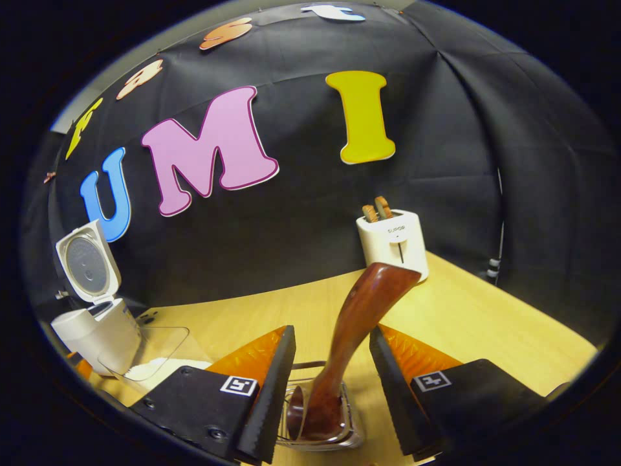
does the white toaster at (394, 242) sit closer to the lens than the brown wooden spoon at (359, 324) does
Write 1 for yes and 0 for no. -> 0
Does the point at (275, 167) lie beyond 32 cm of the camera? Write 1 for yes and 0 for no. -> 1
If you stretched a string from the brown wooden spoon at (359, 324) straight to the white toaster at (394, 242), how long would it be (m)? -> 0.299 m
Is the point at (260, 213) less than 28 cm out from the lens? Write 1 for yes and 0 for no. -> 0
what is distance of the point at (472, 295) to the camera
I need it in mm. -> 277 mm
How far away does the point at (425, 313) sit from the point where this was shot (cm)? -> 29.0 cm
